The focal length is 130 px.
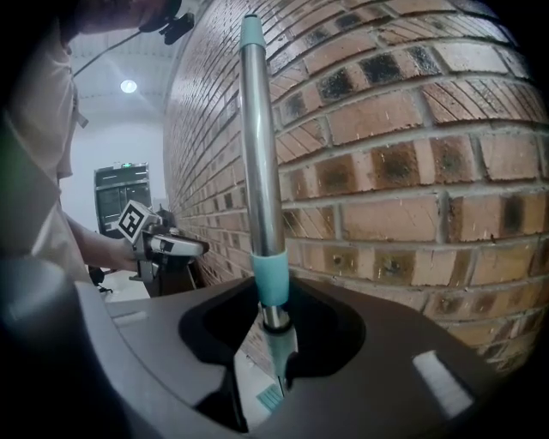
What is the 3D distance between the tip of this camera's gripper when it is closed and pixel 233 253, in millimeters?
340

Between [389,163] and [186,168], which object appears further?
[186,168]

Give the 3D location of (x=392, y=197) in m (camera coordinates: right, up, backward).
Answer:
(0.129, 0.019, -0.113)

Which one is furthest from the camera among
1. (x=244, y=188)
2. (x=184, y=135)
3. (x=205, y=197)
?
(x=184, y=135)

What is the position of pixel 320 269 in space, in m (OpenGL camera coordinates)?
(0.073, -0.089, -0.195)

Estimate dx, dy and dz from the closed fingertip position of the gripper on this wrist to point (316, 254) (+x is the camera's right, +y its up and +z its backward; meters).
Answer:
(0.073, -0.009, -0.089)

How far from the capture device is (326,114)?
0.464 ft

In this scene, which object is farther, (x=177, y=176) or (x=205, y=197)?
(x=177, y=176)

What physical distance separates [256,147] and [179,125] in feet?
4.184

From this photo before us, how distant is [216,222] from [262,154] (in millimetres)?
448

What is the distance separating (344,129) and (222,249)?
511 mm

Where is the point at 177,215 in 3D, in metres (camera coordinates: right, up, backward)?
(-1.349, -0.007, -1.533)

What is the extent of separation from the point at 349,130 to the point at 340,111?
0.100ft

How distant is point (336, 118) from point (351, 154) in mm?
52

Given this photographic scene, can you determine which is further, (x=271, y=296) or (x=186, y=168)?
(x=186, y=168)

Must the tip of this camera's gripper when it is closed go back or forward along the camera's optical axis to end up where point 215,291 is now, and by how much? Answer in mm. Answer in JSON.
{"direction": "back", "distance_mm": 39}

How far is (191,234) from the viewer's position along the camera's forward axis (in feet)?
3.029

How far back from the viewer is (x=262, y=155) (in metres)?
0.077

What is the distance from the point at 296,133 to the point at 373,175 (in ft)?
0.413

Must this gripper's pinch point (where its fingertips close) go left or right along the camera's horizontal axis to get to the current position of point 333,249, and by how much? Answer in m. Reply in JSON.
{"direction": "right", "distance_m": 0.091}

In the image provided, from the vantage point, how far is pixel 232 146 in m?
0.301

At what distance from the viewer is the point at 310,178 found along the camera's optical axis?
0.593 feet

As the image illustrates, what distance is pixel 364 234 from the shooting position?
14.1cm

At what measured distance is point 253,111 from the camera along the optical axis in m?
0.074

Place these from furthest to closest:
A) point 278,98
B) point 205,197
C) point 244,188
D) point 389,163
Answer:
point 205,197 → point 244,188 → point 278,98 → point 389,163

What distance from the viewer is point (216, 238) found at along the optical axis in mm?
503

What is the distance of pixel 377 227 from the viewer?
5.13 inches
